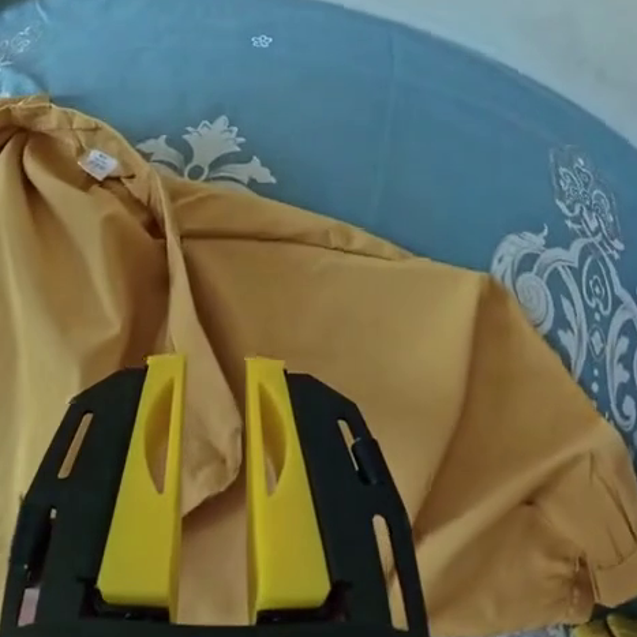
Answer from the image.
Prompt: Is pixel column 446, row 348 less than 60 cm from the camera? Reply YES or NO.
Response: YES

